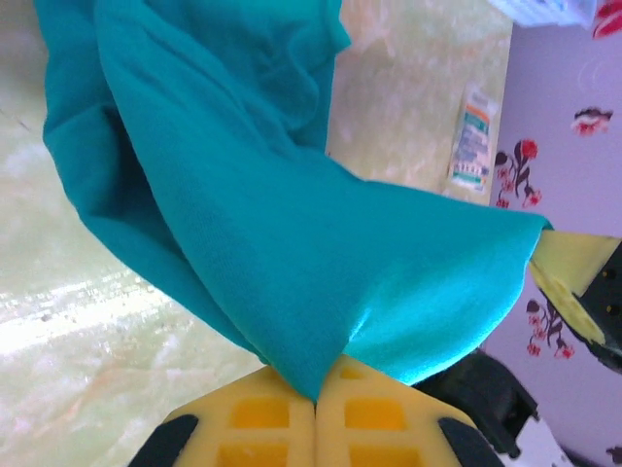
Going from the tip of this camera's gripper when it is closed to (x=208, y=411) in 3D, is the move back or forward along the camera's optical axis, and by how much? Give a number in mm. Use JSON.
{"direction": "back", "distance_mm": 30}

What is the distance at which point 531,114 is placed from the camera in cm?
56.8

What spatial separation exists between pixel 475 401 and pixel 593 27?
1.657ft

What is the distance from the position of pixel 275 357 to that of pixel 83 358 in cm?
19.5

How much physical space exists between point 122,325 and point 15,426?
0.233 ft

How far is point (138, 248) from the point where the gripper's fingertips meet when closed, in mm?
98

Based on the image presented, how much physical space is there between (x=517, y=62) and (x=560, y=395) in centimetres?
52.4

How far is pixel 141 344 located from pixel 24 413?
6.6 centimetres

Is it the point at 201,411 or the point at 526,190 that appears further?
the point at 526,190

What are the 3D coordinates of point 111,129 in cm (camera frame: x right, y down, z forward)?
(-9.0, -4.7, 17.1)

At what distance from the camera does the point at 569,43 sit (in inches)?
20.47

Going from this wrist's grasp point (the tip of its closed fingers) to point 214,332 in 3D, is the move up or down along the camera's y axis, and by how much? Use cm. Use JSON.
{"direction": "down", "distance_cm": 4.3}

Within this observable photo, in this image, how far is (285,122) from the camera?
0.252 meters

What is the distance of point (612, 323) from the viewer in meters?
0.188

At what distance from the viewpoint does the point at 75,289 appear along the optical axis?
0.693 ft

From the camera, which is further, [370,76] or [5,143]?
[370,76]

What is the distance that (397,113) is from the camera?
1.234 feet

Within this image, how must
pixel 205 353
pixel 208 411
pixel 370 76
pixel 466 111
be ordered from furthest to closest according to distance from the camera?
pixel 466 111
pixel 370 76
pixel 205 353
pixel 208 411

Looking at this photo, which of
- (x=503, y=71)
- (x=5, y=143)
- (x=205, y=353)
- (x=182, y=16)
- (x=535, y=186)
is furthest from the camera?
(x=535, y=186)

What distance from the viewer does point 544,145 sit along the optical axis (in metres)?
0.563

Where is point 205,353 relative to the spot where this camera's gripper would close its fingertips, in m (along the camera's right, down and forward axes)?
(-0.078, 0.058, 0.184)

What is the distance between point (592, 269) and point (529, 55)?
491 mm

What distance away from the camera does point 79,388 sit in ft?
0.732

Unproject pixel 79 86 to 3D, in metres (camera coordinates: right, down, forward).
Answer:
(-0.106, -0.067, 0.172)

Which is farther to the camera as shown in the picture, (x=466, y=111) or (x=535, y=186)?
(x=535, y=186)

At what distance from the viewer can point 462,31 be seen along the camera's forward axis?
42.6 centimetres

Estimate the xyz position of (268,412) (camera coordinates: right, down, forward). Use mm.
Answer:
(-8, 34, 71)
